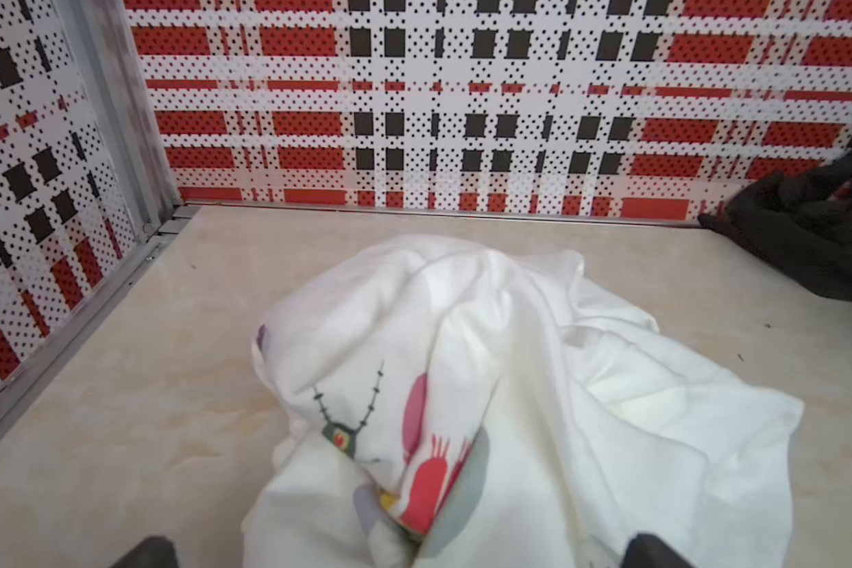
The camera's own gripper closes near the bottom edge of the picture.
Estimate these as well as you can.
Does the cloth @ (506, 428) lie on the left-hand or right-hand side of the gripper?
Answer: right
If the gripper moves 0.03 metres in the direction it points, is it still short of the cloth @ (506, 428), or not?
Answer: Yes.
